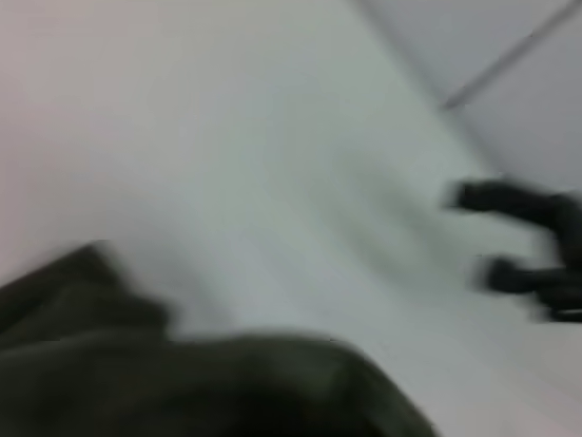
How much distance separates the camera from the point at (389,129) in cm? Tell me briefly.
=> From the viewpoint of this photo, the point at (389,129) is 56.7 cm away.
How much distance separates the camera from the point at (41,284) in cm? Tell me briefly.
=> From the viewpoint of this photo, the point at (41,284) is 28.1 cm away.
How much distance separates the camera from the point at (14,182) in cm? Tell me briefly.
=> From the viewpoint of this photo, the point at (14,182) is 30.3 cm away.
